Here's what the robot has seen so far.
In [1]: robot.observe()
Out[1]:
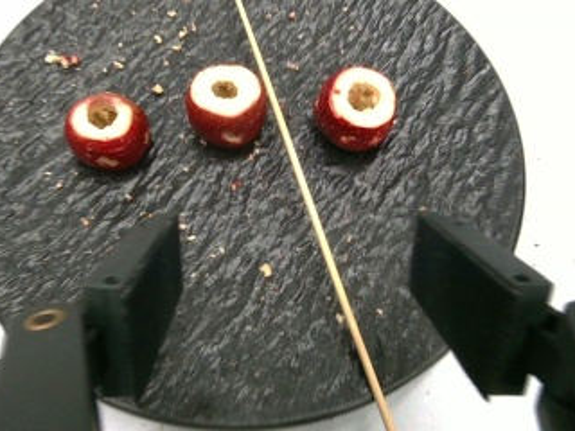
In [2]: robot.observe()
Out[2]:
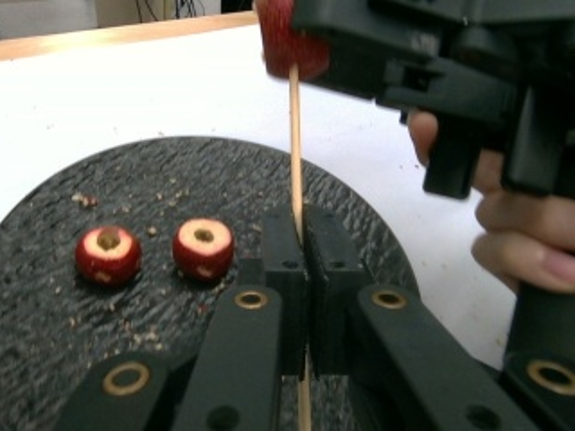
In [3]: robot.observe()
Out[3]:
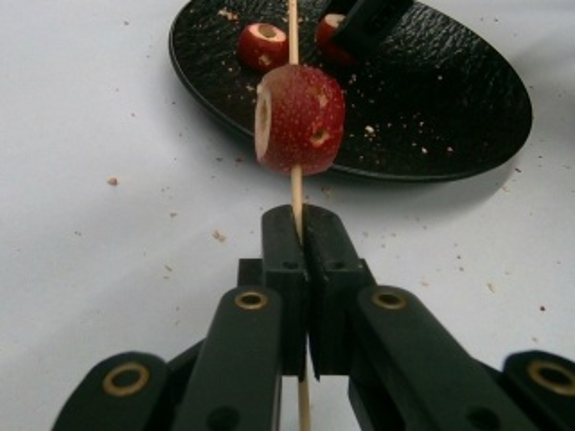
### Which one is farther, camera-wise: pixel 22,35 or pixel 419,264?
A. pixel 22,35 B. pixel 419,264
A

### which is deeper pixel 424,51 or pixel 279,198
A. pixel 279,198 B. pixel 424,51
B

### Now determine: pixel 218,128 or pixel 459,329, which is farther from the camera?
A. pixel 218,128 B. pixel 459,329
A

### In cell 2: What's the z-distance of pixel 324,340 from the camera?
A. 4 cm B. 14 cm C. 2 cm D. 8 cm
D

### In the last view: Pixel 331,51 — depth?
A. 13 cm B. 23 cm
B

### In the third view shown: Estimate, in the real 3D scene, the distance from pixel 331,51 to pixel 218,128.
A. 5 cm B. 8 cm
B

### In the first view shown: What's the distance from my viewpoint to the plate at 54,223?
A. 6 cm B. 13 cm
B

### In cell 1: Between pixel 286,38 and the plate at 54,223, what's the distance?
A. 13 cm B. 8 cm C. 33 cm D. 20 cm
A

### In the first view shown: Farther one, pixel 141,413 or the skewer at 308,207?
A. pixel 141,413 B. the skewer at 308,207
B

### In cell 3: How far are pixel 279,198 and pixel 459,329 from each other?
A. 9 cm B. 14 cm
A

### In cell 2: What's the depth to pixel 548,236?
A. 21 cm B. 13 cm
B

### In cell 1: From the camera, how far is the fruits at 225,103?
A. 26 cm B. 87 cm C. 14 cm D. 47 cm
C

